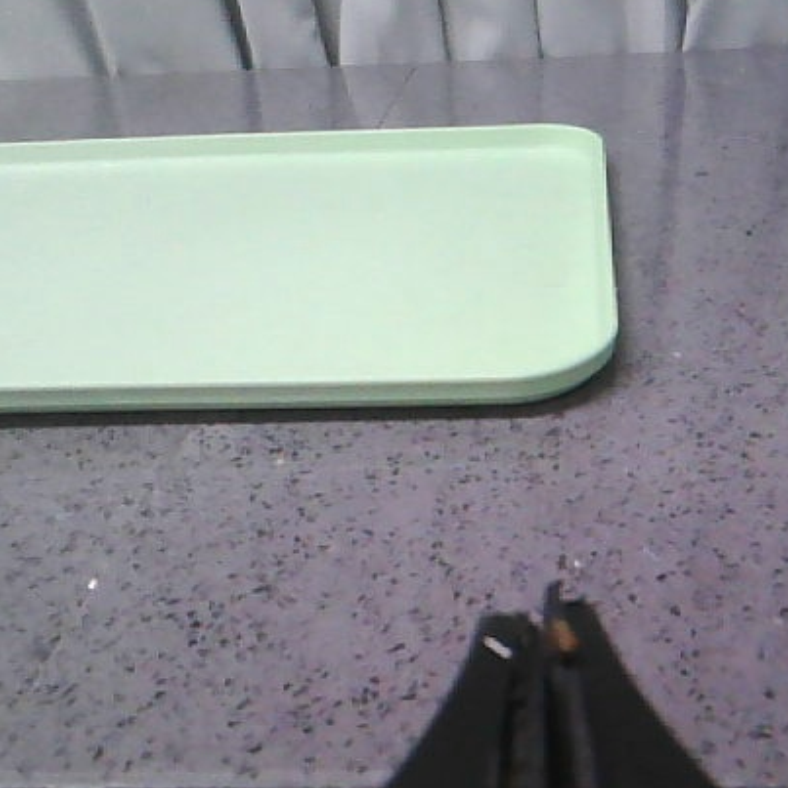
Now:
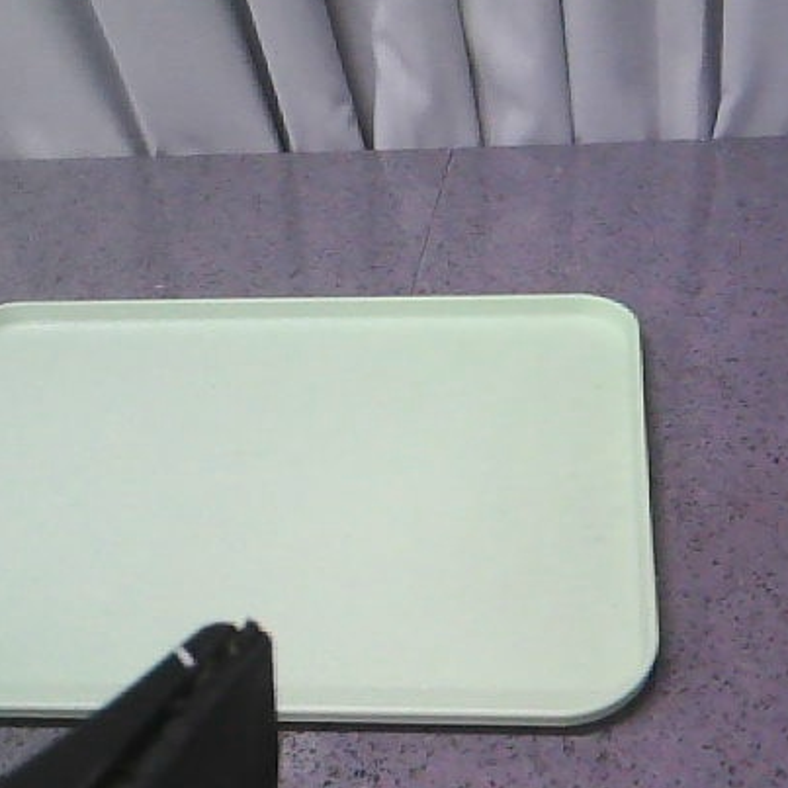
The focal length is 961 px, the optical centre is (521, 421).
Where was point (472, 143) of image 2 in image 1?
[438, 58]
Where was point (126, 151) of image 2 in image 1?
[86, 73]
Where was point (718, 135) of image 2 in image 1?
[686, 48]
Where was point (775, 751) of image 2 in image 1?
[749, 421]
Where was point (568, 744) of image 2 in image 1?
[515, 423]
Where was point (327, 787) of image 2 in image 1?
[237, 461]
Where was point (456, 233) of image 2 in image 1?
[418, 111]
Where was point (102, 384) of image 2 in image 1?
[31, 200]
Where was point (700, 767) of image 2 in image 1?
[665, 434]
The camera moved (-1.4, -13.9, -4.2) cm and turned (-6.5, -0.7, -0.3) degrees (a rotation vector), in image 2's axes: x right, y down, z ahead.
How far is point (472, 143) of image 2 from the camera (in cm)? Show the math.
Match in image 1: (438, 58)
Lens distortion: small
With the camera's turn undone = (438, 58) rotated by (6.5, 0.7, 0.3) degrees = (448, -73)
Shift in y = -73 - 143 = -216 px
Pixels from centre = -73 - 421 = -494 px
Depth = (focal length * move down - pixels from centre * move ahead) / shift = (961 * (-13.9) - (-494) * (-4.2)) / (-216) = (-13357.9 - 2074.8) / (-216) = -15432.7 / (-216) = 71.4 cm
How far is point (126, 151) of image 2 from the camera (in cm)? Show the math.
Match in image 1: (86, 73)
Lens distortion: small
With the camera's turn undone = (86, 73) rotated by (6.5, 0.7, 0.3) degrees = (81, -56)
Shift in y = -56 - 151 = -207 px
Pixels from centre = -56 - 421 = -477 px
Depth = (focal length * move down - pixels from centre * move ahead) / shift = (961 * (-13.9) - (-477) * (-4.2)) / (-207) = (-13357.9 - 2003.4) / (-207) = -15361.3 / (-207) = 74.2 cm
